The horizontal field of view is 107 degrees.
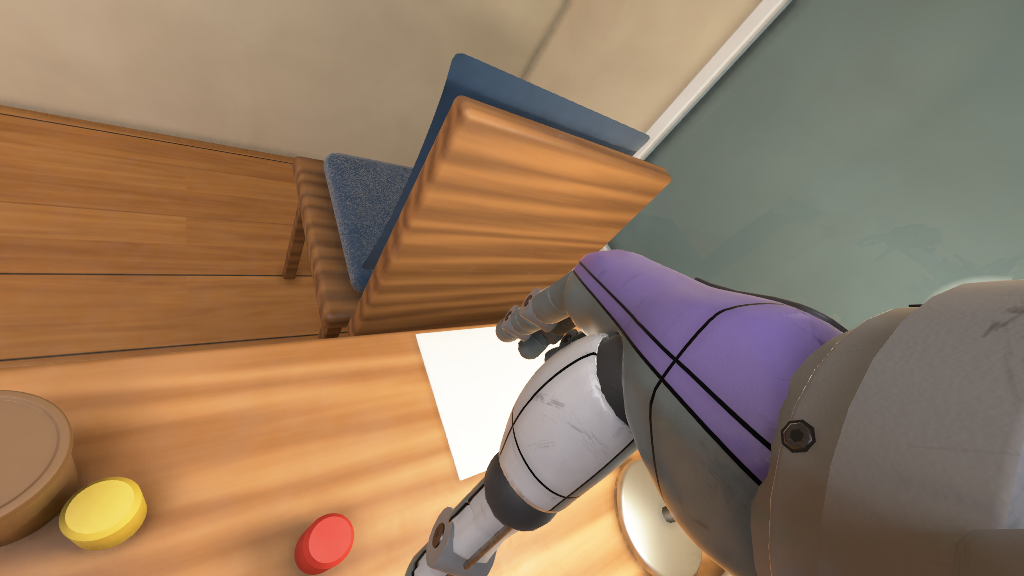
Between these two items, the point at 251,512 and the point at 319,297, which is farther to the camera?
the point at 319,297

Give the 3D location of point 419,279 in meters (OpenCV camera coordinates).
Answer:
(-0.167, -0.015, 0.695)

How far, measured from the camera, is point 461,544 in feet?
0.369

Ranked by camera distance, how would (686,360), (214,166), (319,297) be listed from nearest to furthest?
(686,360) < (319,297) < (214,166)

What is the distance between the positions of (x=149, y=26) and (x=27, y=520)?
148.4 cm

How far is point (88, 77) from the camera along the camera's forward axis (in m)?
1.194

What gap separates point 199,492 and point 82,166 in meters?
1.434

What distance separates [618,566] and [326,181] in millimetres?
1051

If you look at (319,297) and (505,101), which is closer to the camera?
(505,101)

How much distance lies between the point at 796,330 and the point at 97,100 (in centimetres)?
193.0

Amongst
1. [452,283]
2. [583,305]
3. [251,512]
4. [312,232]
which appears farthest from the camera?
[312,232]

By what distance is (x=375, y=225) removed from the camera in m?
0.920

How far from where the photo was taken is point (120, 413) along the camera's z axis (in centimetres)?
37.1

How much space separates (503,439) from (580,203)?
0.629m

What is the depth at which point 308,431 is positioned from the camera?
0.445 m

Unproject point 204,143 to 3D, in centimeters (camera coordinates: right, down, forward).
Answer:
(-117.6, -55.3, 147.3)

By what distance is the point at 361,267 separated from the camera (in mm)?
833

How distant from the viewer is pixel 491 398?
600 mm

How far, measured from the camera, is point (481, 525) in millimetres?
109

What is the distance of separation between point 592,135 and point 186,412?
2.232ft

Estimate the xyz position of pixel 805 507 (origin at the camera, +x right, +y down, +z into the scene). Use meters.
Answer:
(0.033, 0.024, 0.043)

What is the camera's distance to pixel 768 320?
6.4 cm

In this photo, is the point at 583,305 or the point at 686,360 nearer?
the point at 686,360
